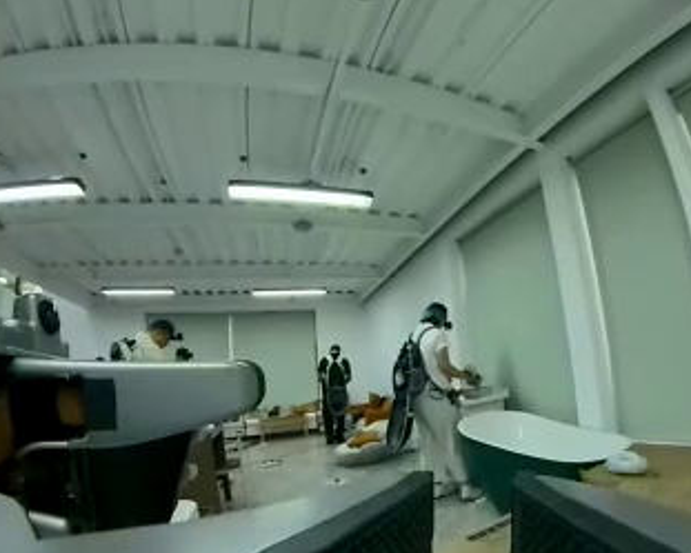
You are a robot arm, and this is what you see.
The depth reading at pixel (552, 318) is 2.3 m.
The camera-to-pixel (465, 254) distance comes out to 3.6 m.
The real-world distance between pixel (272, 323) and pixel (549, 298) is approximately 4.2 m.
